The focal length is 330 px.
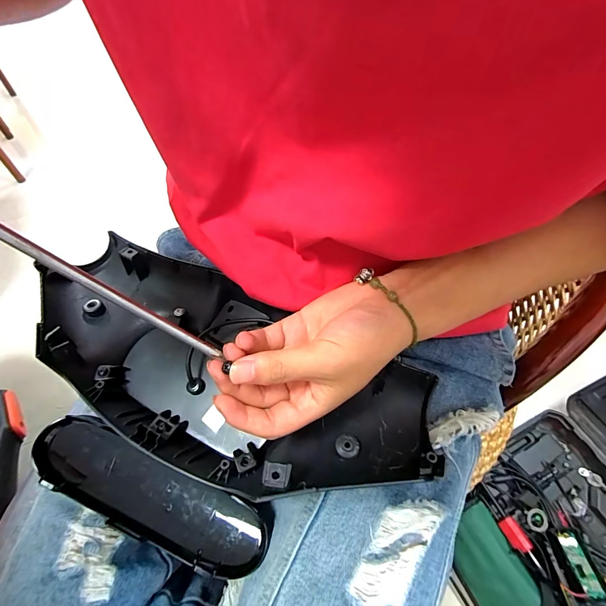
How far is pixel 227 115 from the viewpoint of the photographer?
0.725ft

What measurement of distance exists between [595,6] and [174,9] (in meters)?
0.191

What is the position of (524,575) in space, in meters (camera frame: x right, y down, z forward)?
(0.361, 0.444, 0.538)

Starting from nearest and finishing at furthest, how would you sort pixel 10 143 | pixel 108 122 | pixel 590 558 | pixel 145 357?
pixel 145 357 → pixel 590 558 → pixel 10 143 → pixel 108 122

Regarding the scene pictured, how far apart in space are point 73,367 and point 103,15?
0.246m

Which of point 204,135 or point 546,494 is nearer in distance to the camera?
point 204,135

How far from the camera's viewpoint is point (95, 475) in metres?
0.266

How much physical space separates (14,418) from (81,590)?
0.465 m

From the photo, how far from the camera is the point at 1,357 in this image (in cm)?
86.4

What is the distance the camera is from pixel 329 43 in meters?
0.155

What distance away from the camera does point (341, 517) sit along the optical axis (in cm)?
23.0

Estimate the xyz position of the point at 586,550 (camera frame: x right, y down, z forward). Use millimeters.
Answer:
(491, 430, 573)

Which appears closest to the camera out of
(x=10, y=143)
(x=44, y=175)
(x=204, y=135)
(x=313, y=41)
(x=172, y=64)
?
(x=313, y=41)

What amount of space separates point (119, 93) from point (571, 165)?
8.002ft

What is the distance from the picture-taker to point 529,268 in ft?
0.709

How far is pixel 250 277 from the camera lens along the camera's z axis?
278 millimetres

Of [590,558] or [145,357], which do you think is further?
[590,558]

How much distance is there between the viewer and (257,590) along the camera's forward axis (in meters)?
0.225

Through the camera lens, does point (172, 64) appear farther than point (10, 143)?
No

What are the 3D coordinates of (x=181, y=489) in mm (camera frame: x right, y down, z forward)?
(-101, 155, 274)

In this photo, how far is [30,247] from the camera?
0.432ft

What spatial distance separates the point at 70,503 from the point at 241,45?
34.1 centimetres

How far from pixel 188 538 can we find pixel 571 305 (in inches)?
16.69
